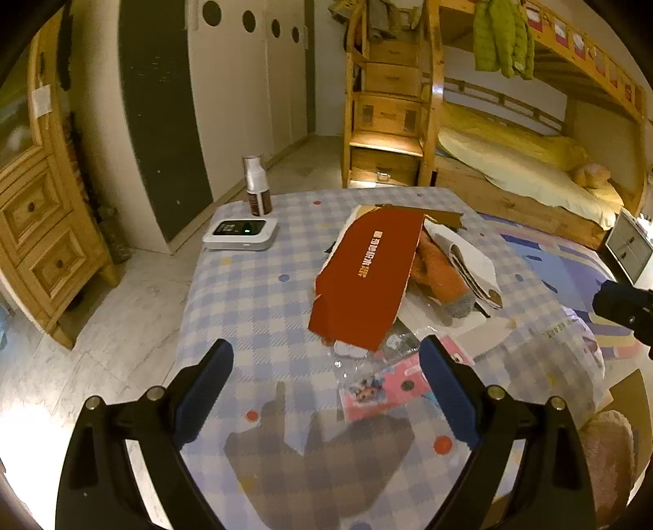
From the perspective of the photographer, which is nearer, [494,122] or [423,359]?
[423,359]

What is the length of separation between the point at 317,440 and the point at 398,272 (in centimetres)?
14.7

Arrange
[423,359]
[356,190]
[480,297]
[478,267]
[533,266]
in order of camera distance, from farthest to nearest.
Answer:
[533,266] → [356,190] → [478,267] → [480,297] → [423,359]

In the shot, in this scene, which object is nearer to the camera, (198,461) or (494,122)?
(198,461)

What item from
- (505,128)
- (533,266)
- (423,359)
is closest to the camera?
(423,359)

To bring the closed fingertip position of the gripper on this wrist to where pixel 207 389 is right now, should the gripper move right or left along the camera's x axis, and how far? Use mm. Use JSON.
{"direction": "left", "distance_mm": 44}

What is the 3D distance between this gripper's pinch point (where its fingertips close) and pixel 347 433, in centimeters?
8.0

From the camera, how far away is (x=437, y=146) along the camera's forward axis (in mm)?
1088

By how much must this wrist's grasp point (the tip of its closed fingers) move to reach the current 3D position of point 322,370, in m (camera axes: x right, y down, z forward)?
(-0.002, 0.040, 0.058)

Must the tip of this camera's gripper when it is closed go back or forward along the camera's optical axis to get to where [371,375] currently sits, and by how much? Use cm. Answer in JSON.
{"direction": "forward", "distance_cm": 5.0}

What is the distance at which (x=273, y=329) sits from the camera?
21.9 centimetres

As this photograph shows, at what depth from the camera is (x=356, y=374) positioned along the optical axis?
18.5cm

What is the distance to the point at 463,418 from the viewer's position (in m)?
0.064

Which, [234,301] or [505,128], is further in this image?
[505,128]

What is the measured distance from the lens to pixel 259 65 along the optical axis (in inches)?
45.04

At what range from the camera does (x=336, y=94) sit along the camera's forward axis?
2.140 metres

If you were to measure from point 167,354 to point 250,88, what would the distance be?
4.863ft

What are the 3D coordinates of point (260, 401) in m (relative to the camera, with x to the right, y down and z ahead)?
(-0.050, 0.095, 0.169)

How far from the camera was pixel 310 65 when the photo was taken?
1.836 metres

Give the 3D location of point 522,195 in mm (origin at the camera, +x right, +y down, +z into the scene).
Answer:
(1112, -455, 1044)

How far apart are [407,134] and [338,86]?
1.324 m

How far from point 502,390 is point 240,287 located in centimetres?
24.6

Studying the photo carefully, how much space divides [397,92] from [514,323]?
1.947 m

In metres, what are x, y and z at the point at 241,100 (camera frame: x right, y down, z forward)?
(-0.483, -1.009, 1.133)

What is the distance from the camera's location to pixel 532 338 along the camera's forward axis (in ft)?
0.635

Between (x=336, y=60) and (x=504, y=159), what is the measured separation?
1.990 m

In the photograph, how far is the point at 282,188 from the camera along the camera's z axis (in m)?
1.427
